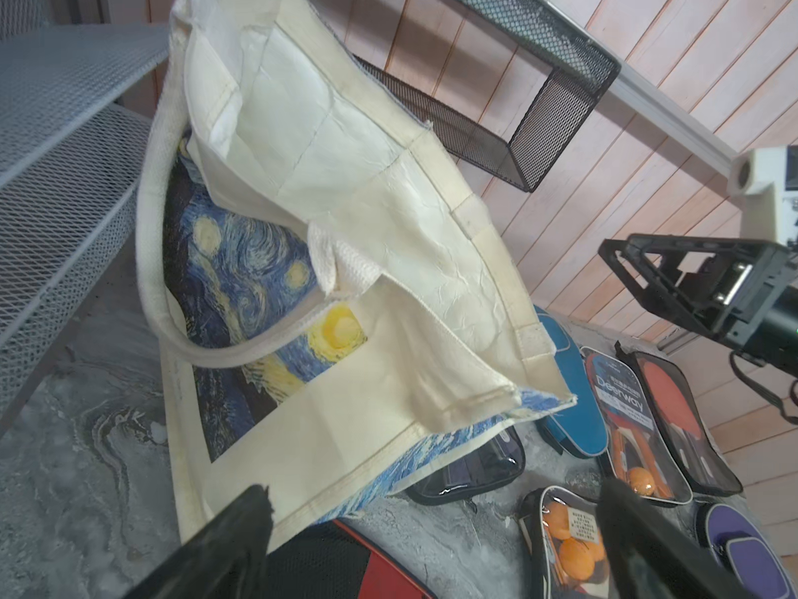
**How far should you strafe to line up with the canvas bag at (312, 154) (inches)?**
4.5 inches to the left, roughly.

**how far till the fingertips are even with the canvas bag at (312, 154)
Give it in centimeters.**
It's 27.2 centimeters.

